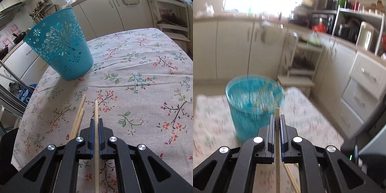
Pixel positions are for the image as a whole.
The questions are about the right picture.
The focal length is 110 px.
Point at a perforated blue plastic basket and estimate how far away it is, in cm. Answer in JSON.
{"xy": [254, 103], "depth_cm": 32.5}
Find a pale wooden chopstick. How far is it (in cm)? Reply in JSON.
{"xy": [277, 152], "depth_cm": 10.8}
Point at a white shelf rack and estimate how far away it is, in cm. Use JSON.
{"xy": [301, 72], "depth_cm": 114.1}
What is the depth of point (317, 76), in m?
1.215
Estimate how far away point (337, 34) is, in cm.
105.3
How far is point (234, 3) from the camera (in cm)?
115.1
